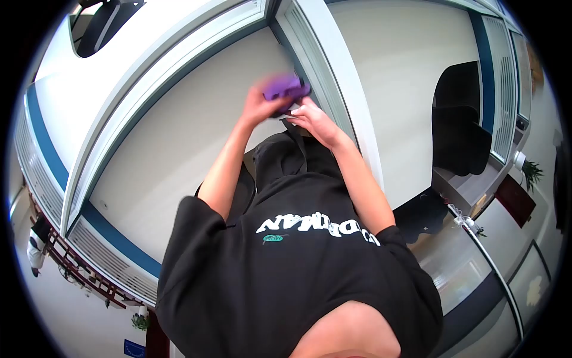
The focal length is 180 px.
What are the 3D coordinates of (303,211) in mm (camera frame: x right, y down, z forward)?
(22, 41, 289)

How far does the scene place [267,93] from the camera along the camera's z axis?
1.170 ft

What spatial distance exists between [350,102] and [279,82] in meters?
0.155

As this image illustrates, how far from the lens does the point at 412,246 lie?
1.773 m

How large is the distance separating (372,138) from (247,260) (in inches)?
13.91

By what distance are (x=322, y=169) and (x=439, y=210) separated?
2.236m

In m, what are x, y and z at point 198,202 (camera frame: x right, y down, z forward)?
(-0.184, 0.034, 0.333)

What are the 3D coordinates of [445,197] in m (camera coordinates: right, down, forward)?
(1.986, 0.149, 1.708)

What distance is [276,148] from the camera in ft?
1.666

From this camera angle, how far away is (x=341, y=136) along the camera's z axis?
34.1 centimetres

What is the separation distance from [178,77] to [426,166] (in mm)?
1408

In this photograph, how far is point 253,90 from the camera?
354mm

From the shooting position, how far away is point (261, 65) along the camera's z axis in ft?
1.810

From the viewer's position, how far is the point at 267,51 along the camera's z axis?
1.685ft

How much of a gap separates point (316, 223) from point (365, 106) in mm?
257

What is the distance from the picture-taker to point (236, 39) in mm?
456

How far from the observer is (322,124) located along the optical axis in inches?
12.66

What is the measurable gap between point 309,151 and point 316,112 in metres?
0.157
